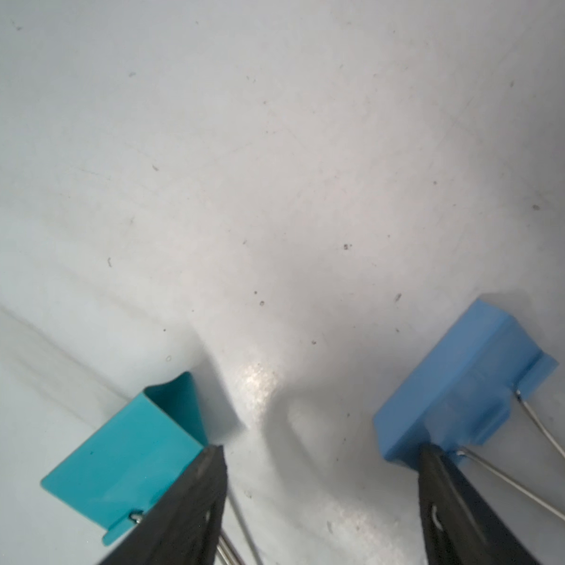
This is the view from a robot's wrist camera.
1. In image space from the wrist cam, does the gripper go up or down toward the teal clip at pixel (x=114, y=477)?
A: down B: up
A
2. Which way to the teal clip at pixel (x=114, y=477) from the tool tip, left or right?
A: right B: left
B
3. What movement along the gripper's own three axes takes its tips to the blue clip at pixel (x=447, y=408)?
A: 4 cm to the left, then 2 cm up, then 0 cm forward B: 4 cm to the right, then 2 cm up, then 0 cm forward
B
